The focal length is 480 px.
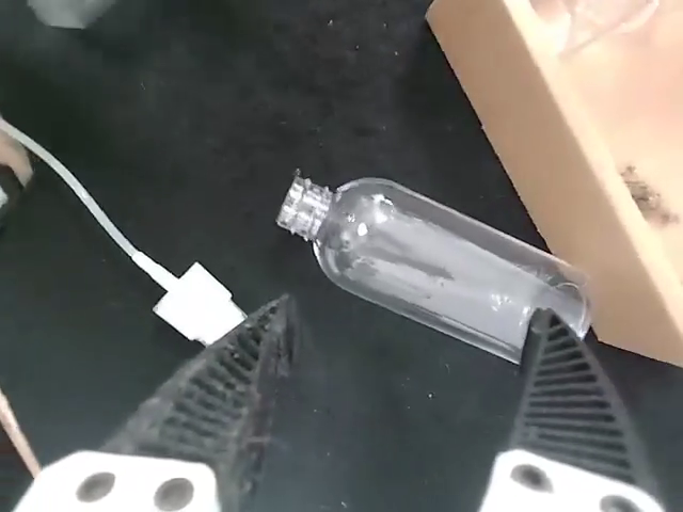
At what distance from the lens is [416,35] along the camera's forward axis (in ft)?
0.646

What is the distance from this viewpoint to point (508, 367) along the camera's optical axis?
20.1 centimetres

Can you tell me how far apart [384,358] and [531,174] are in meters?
0.091

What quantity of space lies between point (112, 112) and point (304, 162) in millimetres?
75

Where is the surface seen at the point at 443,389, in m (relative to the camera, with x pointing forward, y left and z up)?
(0.199, -0.044, -0.057)

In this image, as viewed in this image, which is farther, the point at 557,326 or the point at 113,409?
the point at 113,409

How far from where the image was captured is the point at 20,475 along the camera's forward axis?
18.2 cm

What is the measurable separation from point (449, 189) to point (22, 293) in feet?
0.558

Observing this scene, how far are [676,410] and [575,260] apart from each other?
0.285 feet

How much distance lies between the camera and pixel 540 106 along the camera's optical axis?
15.5cm

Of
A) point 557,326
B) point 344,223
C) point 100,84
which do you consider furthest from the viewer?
point 100,84

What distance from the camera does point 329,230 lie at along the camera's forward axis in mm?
158

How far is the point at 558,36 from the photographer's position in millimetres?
196

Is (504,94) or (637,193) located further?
(637,193)

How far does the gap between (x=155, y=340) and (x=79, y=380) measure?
0.031 m

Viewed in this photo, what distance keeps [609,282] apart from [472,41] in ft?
0.323

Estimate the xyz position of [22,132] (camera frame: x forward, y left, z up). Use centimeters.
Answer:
(18.3, 11.7, 4.4)

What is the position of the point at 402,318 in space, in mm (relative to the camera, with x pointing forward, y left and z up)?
(197, -28, -28)

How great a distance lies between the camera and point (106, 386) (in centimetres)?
18.6

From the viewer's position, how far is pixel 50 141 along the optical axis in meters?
0.184

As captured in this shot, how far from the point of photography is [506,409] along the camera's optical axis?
0.201 m

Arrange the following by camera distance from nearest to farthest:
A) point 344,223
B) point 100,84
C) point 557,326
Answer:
point 557,326 < point 344,223 < point 100,84

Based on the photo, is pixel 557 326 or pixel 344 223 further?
pixel 344 223
